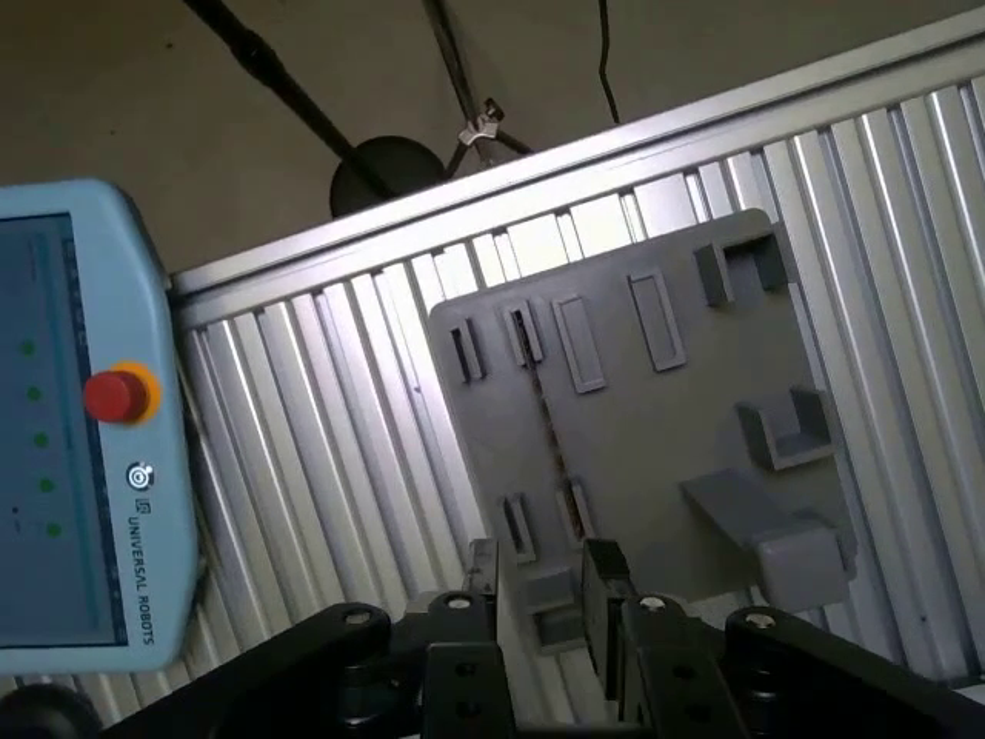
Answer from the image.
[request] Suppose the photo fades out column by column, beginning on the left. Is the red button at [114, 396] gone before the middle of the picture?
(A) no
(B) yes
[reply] (B)
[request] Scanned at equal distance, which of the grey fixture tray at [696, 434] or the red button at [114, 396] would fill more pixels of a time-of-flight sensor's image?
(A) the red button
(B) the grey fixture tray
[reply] (B)
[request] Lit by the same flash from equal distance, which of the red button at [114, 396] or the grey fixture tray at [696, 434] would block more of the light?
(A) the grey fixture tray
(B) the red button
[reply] (A)
